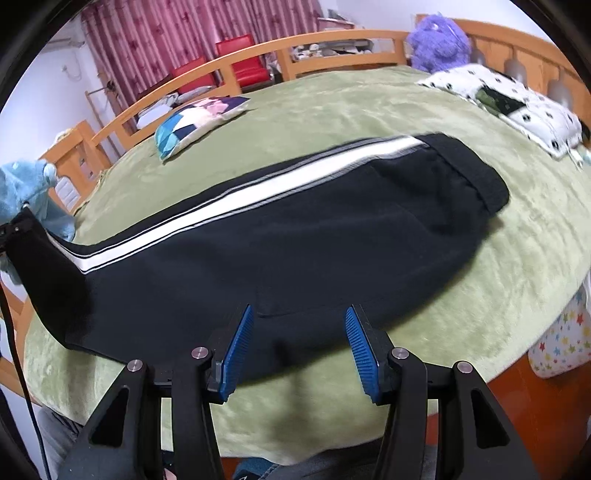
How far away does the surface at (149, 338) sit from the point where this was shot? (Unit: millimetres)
196 mm.
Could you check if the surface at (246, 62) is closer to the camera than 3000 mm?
Yes.
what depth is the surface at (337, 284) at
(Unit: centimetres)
18.7 cm.
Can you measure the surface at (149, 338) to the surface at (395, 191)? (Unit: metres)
0.316 m.
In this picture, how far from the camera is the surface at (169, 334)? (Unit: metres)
0.192 m.
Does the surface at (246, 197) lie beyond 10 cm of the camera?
Yes.
